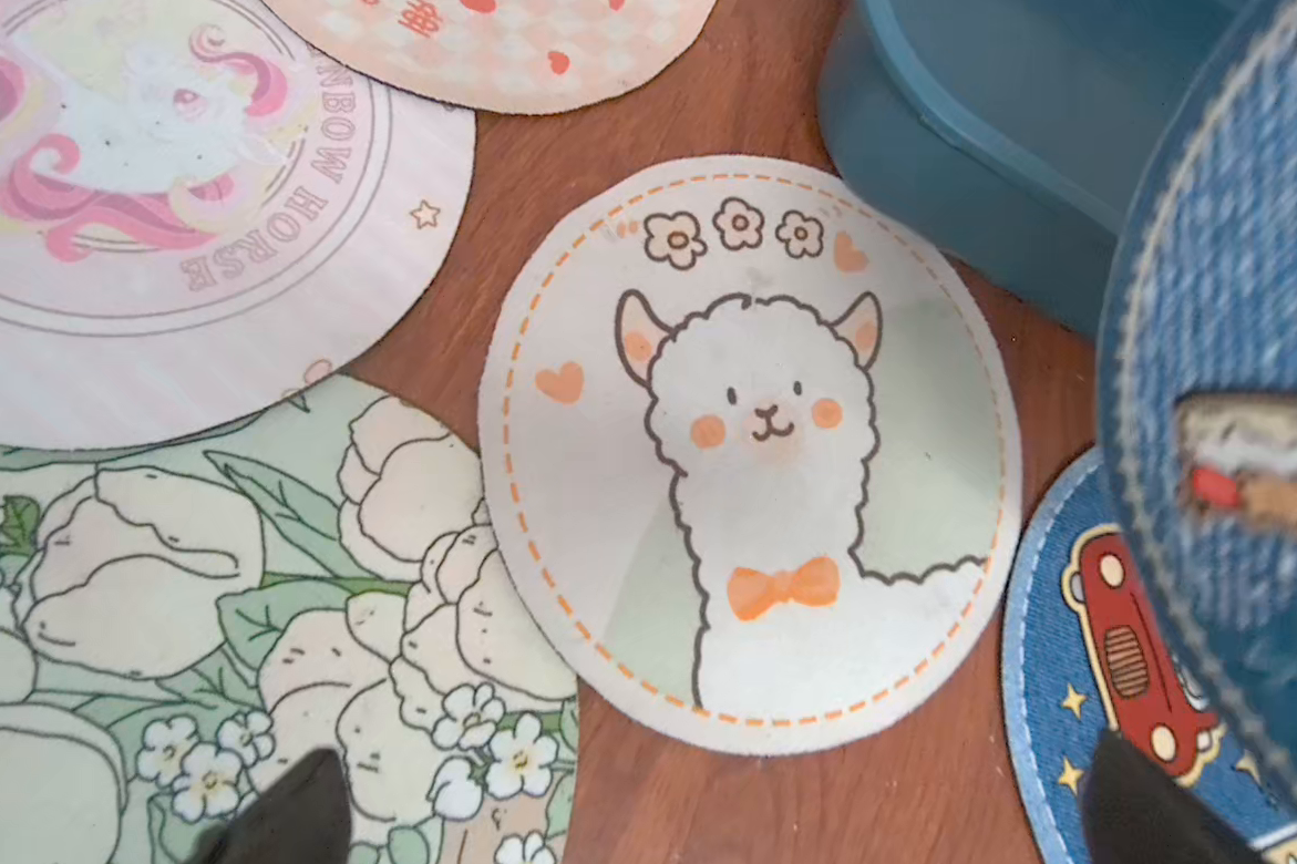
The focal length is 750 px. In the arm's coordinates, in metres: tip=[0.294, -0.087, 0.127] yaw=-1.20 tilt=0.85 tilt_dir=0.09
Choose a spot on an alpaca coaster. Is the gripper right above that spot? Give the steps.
Alpaca coaster: pixel (751, 436)
Going straight down, the gripper lands at: (594, 691)
Gap right in the image: about 0.044 m
Gap up in the image: about 0.067 m
Image right, in the arm's axes = (cos(yaw), sin(yaw)) = (cos(-1.20), sin(-1.20)) = (0.362, -0.932)
Image up, in the arm's axes = (-sin(yaw), cos(yaw)) = (0.932, 0.362)
Move = gap right * image right + gap up * image up = 0.044 * (0.362, -0.932) + 0.067 * (0.932, 0.362) = (0.078, -0.017) m
New position = tip + move = (0.294, -0.087) + (0.078, -0.017) = (0.372, -0.104) m
Length of the move = sqrt(0.078^2 + (-0.017)^2) = 0.080 m
Lined up (within 0.02 m)? 0.080 >= 0.02, so no
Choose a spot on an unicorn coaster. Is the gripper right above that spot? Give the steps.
Unicorn coaster: pixel (64, 209)
Going straight down, the gripper lands at: (594, 691)
Gap right in the image: about -0.143 m
Gap up in the image: about 0.112 m
Image right, in the arm's axes = (cos(yaw), sin(yaw)) = (cos(-1.20), sin(-1.20)) = (0.362, -0.932)
Image up, in the arm's axes = (-sin(yaw), cos(yaw)) = (0.932, 0.362)
Move = gap right * image right + gap up * image up = -0.143 * (0.362, -0.932) + 0.112 * (0.932, 0.362) = (0.053, 0.174) m
New position = tip + move = (0.294, -0.087) + (0.053, 0.174) = (0.347, 0.087) m
Length of the move = sqrt(0.053^2 + 0.174^2) = 0.182 m
Lined up (within 0.02 m)? 0.182 >= 0.02, so no
